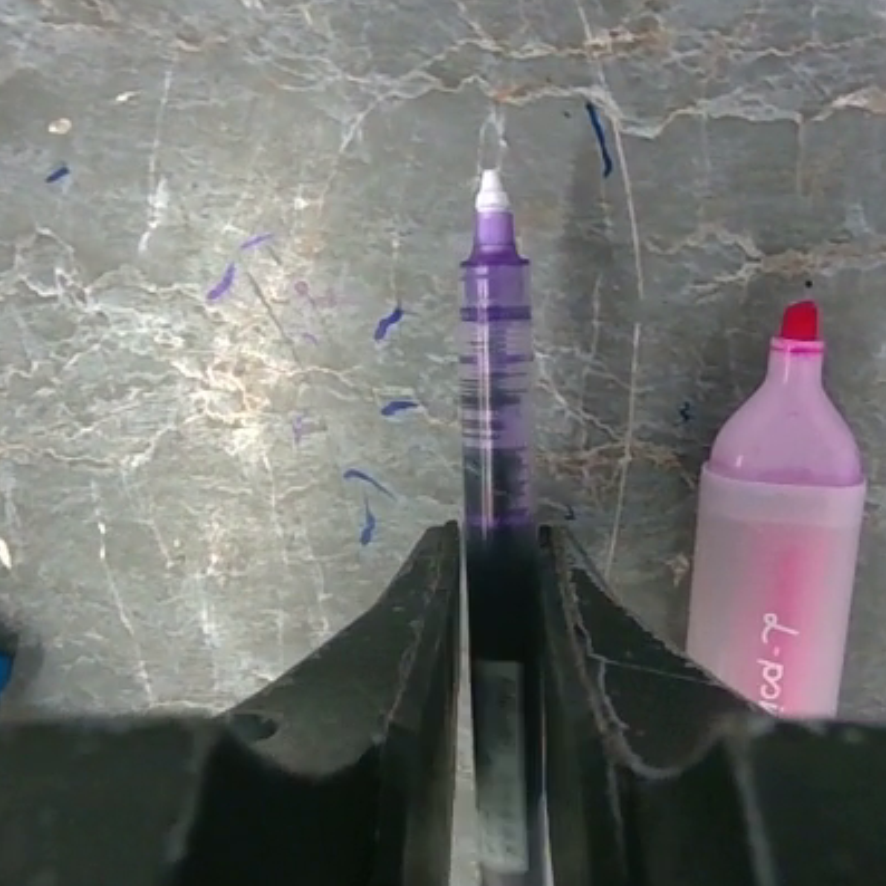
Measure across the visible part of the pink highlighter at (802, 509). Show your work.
True size ~ 2.3 cm
Endpoints: (698, 496), (860, 517)
Apparent size = sqrt((860 - 698)**2 + (517 - 496)**2) = 163 px
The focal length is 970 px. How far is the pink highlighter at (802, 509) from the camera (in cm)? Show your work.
Depth = focal length * true size / apparent size = 970 * 2.3 / 163 = 13.7 cm
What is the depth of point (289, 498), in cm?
16.1
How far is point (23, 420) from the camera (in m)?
0.164
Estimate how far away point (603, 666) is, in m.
0.090
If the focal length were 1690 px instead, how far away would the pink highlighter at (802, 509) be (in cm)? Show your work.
Depth = focal length * true size / apparent size = 1690 * 2.3 / 163 = 23.8 cm
